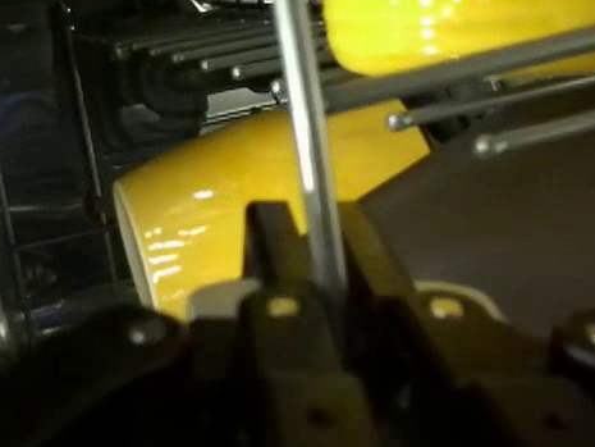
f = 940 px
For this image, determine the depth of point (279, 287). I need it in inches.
5 in
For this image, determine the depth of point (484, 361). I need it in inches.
5 in
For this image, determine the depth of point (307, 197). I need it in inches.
6 in
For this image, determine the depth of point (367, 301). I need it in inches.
6 in
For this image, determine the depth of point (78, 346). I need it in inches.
4 in
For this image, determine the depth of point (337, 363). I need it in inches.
5 in
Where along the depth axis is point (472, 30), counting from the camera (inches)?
8 in
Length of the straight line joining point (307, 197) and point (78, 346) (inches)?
2 in
